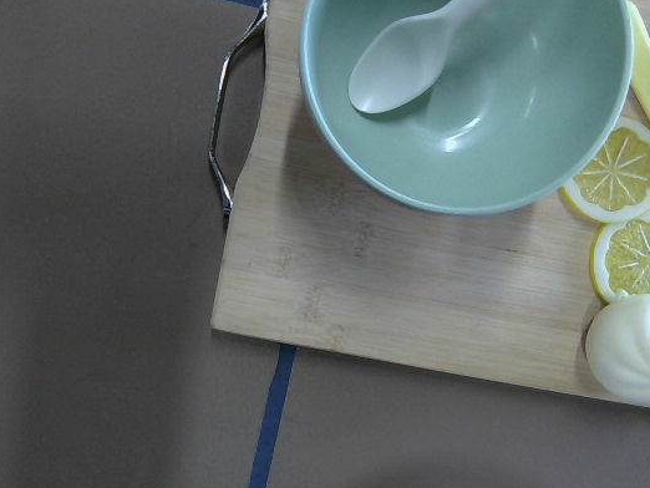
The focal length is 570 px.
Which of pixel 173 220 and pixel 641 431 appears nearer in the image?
pixel 173 220

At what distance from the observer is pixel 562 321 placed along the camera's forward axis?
32.0 centimetres

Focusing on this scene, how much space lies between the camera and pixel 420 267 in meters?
0.312

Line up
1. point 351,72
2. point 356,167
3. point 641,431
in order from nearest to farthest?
point 356,167 < point 351,72 < point 641,431

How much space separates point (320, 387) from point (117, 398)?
0.112 meters

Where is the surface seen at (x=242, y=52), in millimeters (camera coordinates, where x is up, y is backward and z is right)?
(102, -309, -44)

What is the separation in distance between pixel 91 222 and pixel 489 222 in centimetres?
21.6

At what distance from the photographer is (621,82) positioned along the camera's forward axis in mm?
238

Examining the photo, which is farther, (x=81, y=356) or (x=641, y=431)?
(x=641, y=431)

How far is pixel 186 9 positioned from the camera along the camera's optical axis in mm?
307

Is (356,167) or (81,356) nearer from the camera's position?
(356,167)

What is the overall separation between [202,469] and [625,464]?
248 mm

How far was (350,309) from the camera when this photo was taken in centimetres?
31.1

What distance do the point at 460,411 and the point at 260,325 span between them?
125mm

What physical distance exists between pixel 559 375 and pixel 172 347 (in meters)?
0.217

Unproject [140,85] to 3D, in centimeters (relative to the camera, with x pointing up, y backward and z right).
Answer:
(8.4, -30.8, -9.8)

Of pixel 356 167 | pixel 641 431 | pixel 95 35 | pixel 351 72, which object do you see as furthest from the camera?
pixel 641 431

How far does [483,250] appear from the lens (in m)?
0.314

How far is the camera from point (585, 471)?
335 millimetres

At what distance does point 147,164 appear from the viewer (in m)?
0.310

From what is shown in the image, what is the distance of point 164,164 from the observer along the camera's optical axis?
0.311 metres

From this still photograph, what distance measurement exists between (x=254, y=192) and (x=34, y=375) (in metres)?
0.156

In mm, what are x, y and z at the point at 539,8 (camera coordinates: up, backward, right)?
(108, -262, 98)
